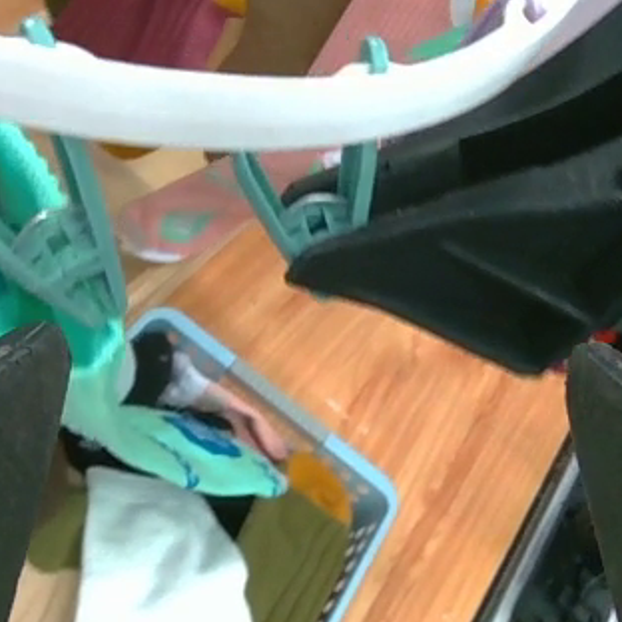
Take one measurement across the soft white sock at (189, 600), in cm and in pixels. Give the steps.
True size ≈ 8.6 cm
Endpoints: (81, 588), (248, 607)
Size in pixels = √((248 − 81)² + (607 − 588)²) = 168 px
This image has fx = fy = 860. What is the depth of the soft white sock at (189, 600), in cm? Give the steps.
Distance = focal length × true size ÷ size in pixels = 860 × 8.6 ÷ 168 = 44.0 cm
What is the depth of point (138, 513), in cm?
45.2
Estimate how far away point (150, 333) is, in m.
0.560
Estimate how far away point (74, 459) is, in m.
0.472
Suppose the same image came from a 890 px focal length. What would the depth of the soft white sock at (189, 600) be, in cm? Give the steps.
Distance = focal length × true size ÷ size in pixels = 890 × 8.6 ÷ 168 = 45.6 cm
